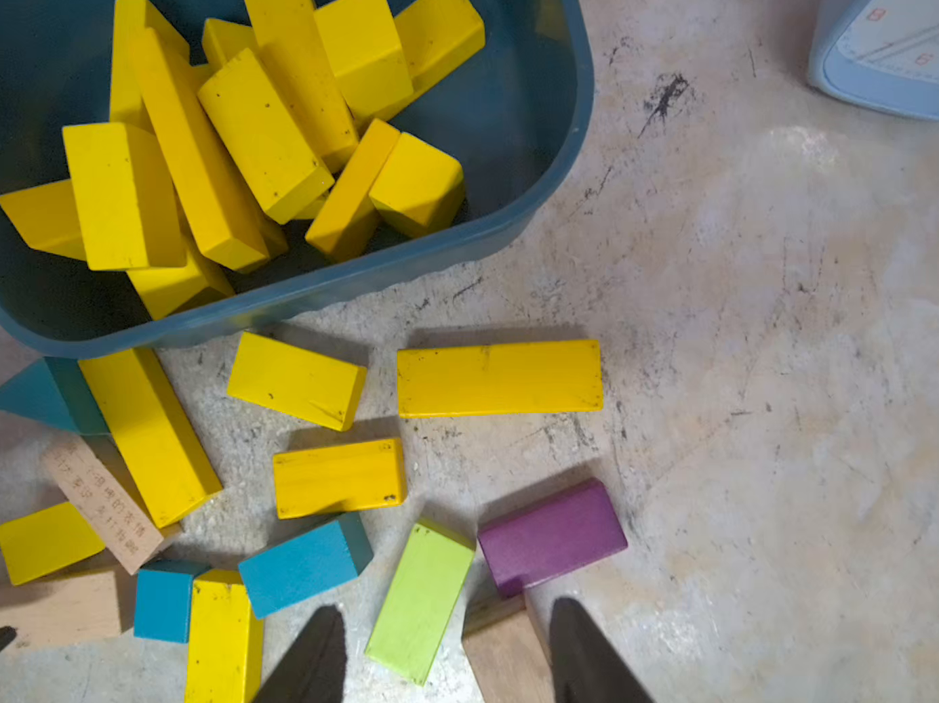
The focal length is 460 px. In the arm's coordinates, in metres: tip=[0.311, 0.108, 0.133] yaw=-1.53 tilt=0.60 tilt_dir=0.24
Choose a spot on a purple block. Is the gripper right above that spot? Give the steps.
Purple block: pixel (552, 534)
Spot straight below the gripper: (477, 536)
Offset right in the picture ≈ 0.032 m
Offset up in the picture ≈ 0.002 m
Picture right, in the arm's axes = (cos(yaw), sin(yaw)) = (cos(-1.53), sin(-1.53)) = (0.041, -0.999)
Picture up, in the arm's axes = (-sin(yaw), cos(yaw)) = (0.999, 0.041)
Move = offset right × picture right + offset up × picture up = 0.032 × (0.041, -0.999) + 0.002 × (0.999, 0.041) = (0.003, -0.032) m
Target = tip + move = (0.311, 0.108) + (0.003, -0.032) = (0.314, 0.076) m
Distance to move = √(0.003² + (-0.032)²) = 0.032 m
Lined up (within 0.02 m)? 0.032 ≥ 0.02, so no
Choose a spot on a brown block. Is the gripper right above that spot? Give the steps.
Brown block: pixel (514, 686)
Spot straight below the gripper: (477, 536)
Offset right in the picture ≈ 0.015 m
Offset up in the picture ≈ -0.052 m
Picture right, in the arm's axes = (cos(yaw), sin(yaw)) = (cos(-1.53), sin(-1.53)) = (0.041, -0.999)
Picture up, in the arm's axes = (-sin(yaw), cos(yaw)) = (0.999, 0.041)
Move = offset right × picture right + offset up × picture up = 0.015 × (0.041, -0.999) + (-0.052) × (0.999, 0.041) = (-0.051, -0.017) m
Target = tip + move = (0.311, 0.108) + (-0.051, -0.017) = (0.260, 0.091) m
Distance to move = √((-0.051)² + (-0.017)²) = 0.054 m
Lined up (within 0.02 m)? 0.054 ≥ 0.02, so no
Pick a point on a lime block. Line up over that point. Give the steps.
Lime block: pixel (420, 602)
Spot straight below the gripper: (477, 536)
Offset right in the picture ≈ -0.025 m
Offset up in the picture ≈ -0.027 m
Picture right, in the arm's axes = (cos(yaw), sin(yaw)) = (cos(-1.53), sin(-1.53)) = (0.041, -0.999)
Picture up, in the arm's axes = (-sin(yaw), cos(yaw)) = (0.999, 0.041)
Move = offset right × picture right + offset up × picture up = -0.025 × (0.041, -0.999) + (-0.027) × (0.999, 0.041) = (-0.028, 0.024) m
Target = tip + move = (0.311, 0.108) + (-0.028, 0.024) = (0.283, 0.132) m
Distance to move = √((-0.028)² + 0.024²) = 0.037 m
Already lined up (within 0.02 m)? 0.037 ≥ 0.02, so no
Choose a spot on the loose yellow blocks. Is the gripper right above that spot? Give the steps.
Loose yellow blocks: pixel (340, 476)
Spot straight below the gripper: (477, 536)
Offset right in the picture ≈ -0.062 m
Offset up in the picture ≈ 0.024 m
Picture right, in the arm's axes = (cos(yaw), sin(yaw)) = (cos(-1.53), sin(-1.53)) = (0.041, -0.999)
Picture up, in the arm's axes = (-sin(yaw), cos(yaw)) = (0.999, 0.041)
Move = offset right × picture right + offset up × picture up = -0.062 × (0.041, -0.999) + 0.024 × (0.999, 0.041) = (0.021, 0.063) m
Target = tip + move = (0.311, 0.108) + (0.021, 0.063) = (0.332, 0.171) m
Distance to move = √(0.021² + 0.063²) = 0.066 m
Lined up (within 0.02 m)? 0.066 ≥ 0.02, so no
